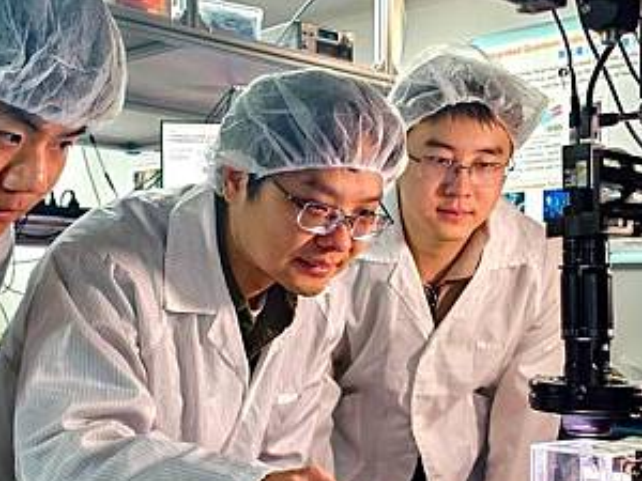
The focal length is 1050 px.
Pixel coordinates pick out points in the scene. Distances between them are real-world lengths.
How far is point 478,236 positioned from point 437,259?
0.11 metres

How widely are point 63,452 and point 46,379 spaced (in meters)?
0.11

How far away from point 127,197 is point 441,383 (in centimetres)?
67

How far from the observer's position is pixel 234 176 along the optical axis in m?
1.69

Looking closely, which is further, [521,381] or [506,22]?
[506,22]

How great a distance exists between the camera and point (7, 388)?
157 cm

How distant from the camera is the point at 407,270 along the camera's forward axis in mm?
2028

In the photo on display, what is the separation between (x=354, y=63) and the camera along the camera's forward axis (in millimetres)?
3054

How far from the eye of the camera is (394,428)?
1.92 metres

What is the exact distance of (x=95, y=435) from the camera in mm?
1317

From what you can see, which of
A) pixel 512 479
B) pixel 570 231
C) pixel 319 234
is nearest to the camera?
pixel 570 231

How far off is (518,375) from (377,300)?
12.7 inches

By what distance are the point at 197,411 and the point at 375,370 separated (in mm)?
490

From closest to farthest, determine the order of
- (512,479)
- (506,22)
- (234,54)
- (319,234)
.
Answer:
(319,234)
(512,479)
(234,54)
(506,22)

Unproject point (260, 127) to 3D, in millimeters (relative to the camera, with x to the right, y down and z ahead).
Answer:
(-95, -175, 1639)

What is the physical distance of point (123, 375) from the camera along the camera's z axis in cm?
141

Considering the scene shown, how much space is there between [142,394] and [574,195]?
0.71m

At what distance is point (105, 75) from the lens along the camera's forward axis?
141 cm

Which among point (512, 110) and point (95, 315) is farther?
point (512, 110)

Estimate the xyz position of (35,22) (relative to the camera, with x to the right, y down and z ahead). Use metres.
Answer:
(-0.36, -0.27, 1.34)

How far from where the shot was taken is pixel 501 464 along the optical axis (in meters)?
1.96

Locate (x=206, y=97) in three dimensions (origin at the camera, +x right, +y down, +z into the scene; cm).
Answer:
(-38, -47, 350)
